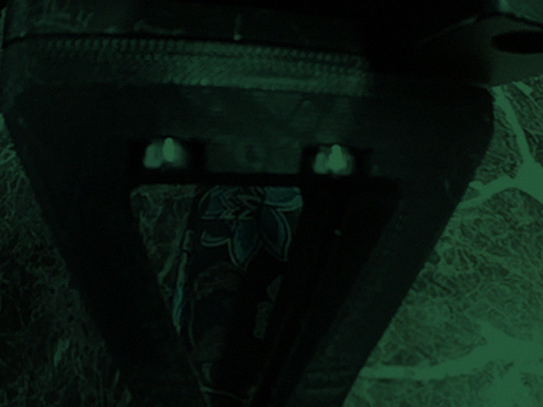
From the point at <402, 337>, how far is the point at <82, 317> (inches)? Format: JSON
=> {"value_in": 3.5}
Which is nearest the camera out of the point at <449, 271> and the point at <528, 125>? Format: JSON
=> {"value": "point at <449, 271>"}
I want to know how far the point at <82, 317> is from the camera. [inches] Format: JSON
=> {"value_in": 5.3}
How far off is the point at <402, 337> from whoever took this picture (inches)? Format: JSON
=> {"value_in": 5.0}
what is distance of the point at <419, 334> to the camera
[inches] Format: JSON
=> {"value_in": 5.0}
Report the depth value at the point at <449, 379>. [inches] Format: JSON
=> {"value_in": 4.7}
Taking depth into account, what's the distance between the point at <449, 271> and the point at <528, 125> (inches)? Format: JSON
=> {"value_in": 3.3}
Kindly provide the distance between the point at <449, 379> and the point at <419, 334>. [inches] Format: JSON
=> {"value_in": 0.6}
